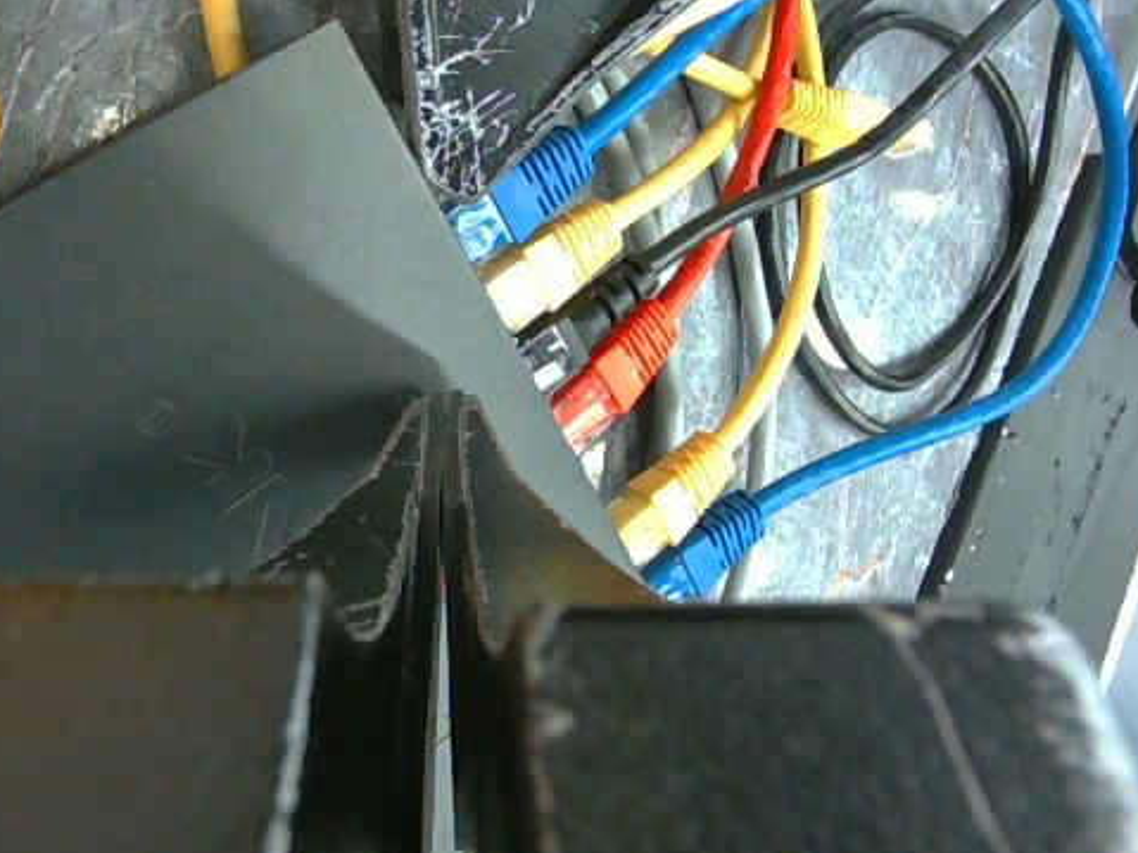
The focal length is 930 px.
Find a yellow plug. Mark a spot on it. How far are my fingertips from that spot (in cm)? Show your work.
Where the fingertips would meet: pixel (442, 419), depth ≈ 14.9 cm
Yellow plug: pixel (664, 502), depth ≈ 18.8 cm
Forward = object depth - fingertip depth = 18.8 - 14.9 = 3.9 cm
Right of the fingertips ≈ 4.4 cm
Down from the fingertips ≈ 2.2 cm
Total distance = √(forward² + right² + down²) = √(3.9² + 4.4² + 2.2²) = 6.3 cm
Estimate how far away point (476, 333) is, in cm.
15.4
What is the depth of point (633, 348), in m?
0.181
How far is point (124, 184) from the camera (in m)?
0.129
